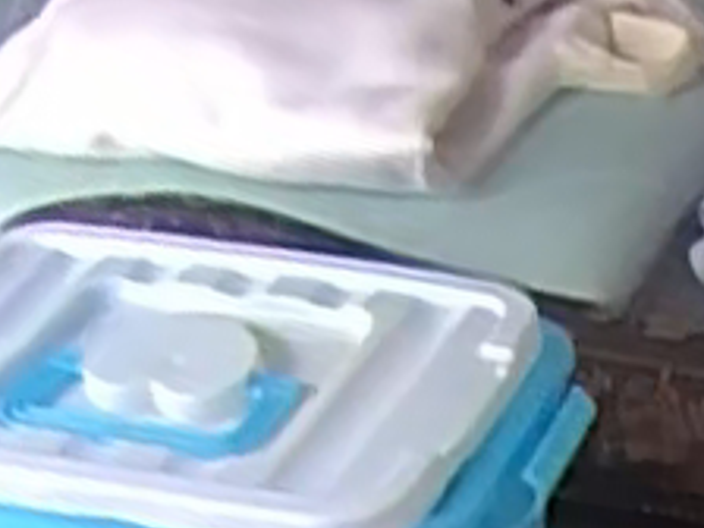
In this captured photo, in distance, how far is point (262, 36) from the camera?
3.368ft

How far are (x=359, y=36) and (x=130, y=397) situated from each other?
1.182 ft

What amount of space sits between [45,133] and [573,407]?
446 millimetres

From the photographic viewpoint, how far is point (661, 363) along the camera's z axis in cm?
84.7

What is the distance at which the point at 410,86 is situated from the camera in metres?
0.978

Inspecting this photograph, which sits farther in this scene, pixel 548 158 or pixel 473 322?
pixel 548 158

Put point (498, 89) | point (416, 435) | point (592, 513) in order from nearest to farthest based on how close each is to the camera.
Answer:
1. point (416, 435)
2. point (592, 513)
3. point (498, 89)

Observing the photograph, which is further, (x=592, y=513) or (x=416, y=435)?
(x=592, y=513)

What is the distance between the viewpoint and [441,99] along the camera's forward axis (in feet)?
3.167

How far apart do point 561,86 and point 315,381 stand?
36.3 cm

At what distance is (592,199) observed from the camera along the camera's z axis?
3.205ft

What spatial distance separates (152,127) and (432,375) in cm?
36.5

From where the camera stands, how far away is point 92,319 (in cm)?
77.2

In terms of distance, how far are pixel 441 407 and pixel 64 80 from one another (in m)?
0.475

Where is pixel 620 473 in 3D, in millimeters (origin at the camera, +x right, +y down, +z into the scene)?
(115, 90, 837)

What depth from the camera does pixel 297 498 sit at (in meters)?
0.625

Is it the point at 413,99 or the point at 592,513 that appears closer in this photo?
the point at 592,513

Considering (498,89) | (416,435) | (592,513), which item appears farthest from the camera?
(498,89)

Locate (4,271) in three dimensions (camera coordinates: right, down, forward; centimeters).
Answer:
(-14.2, 0.3, 80.9)

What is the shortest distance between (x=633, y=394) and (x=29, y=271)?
0.259 meters

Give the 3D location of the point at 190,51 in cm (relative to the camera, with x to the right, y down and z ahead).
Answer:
(-8.5, -11.1, 103.8)

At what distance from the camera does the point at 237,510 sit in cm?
63.5

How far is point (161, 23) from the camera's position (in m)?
1.070
